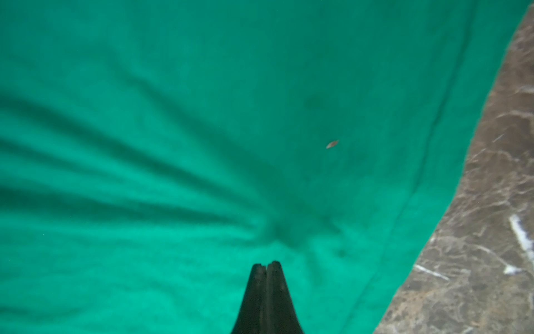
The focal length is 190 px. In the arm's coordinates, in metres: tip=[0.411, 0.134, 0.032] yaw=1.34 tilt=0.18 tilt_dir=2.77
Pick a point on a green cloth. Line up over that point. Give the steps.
Green cloth: at (175, 110)
Where the gripper would land: (266, 248)
Error right in the picture ~ -0.043 m
Error up in the picture ~ 0.073 m
Picture right, in the arm's axes = (cos(yaw), sin(yaw)) = (cos(1.34), sin(1.34)) = (0.229, 0.973)
Picture up, in the arm's axes = (-sin(yaw), cos(yaw)) = (-0.973, 0.229)
Move = error right * picture right + error up * picture up = -0.043 * (0.229, 0.973) + 0.073 * (-0.973, 0.229) = (-0.081, -0.025) m
New position = tip + move = (0.411, 0.134) + (-0.081, -0.025) = (0.330, 0.109) m
Length of the move = sqrt((-0.081)**2 + (-0.025)**2) = 0.085 m
Lined up before moving (within 0.02 m)? 0.085 >= 0.02, so no
